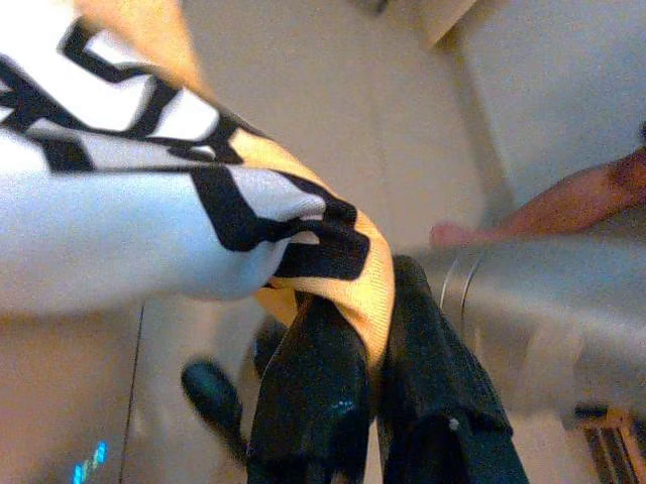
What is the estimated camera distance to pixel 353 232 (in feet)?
0.241

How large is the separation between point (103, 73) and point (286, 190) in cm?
8.9

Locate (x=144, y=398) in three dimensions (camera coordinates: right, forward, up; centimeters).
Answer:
(-25.9, 58.0, -22.1)

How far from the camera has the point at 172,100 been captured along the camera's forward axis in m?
0.117

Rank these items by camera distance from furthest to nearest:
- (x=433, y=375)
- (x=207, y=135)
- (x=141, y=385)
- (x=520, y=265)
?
(x=141, y=385)
(x=520, y=265)
(x=207, y=135)
(x=433, y=375)

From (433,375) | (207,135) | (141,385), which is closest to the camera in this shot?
(433,375)

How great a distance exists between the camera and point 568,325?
19.5 centimetres

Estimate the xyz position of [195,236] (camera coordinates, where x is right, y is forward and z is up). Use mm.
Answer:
(-22, 70, 1)

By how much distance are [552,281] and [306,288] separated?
182mm

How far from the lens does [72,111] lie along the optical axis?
0.112m

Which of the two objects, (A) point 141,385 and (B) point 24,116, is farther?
(A) point 141,385

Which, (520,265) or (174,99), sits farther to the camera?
(520,265)

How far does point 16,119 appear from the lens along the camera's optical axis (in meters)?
0.103

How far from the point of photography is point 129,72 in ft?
0.412

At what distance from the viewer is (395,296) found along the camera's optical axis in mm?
74

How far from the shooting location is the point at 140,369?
59.1cm

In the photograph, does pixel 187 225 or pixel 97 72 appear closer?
pixel 187 225

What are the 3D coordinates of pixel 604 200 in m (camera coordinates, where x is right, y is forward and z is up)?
(0.620, 0.917, 0.096)

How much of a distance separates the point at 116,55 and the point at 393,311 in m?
0.121

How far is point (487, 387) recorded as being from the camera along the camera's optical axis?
0.063m

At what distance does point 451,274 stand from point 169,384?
1.664 feet

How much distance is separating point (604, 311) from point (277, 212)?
180 mm

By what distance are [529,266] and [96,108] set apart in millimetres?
197
